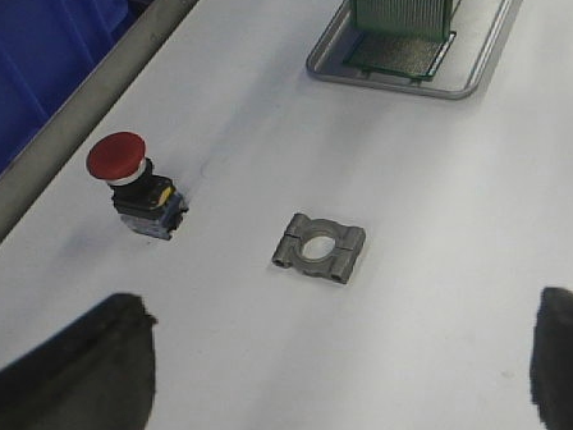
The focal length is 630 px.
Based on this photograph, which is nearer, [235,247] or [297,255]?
[297,255]

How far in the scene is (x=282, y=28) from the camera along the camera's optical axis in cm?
57.3

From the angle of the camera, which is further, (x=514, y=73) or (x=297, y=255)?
(x=514, y=73)

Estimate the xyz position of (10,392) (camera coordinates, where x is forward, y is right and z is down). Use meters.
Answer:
(0.080, -0.033, 0.021)

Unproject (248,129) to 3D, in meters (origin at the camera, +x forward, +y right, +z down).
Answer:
(0.504, -0.030, -0.068)

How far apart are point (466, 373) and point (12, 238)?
347 millimetres

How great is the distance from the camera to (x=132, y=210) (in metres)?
0.435

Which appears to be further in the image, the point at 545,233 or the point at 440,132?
the point at 440,132

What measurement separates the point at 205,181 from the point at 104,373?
0.393 metres

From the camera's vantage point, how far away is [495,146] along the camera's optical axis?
16.99 inches

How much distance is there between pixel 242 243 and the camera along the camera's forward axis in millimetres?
437

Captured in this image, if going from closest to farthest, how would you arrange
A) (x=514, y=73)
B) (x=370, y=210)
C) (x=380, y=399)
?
(x=380, y=399)
(x=370, y=210)
(x=514, y=73)

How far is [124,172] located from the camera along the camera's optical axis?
15.80 inches

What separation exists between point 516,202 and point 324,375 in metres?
0.165

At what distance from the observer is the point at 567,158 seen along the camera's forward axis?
1.344ft

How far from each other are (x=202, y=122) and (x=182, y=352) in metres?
0.203

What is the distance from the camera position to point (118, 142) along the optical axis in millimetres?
414

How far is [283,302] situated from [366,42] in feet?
0.816

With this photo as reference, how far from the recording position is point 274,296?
406mm

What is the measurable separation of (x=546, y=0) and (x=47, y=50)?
15.99 inches

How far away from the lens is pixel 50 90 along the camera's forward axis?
519 millimetres

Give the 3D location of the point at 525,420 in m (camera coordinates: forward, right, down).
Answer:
(0.323, 0.123, 0.106)

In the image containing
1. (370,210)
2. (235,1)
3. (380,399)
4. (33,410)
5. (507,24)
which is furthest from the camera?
(235,1)
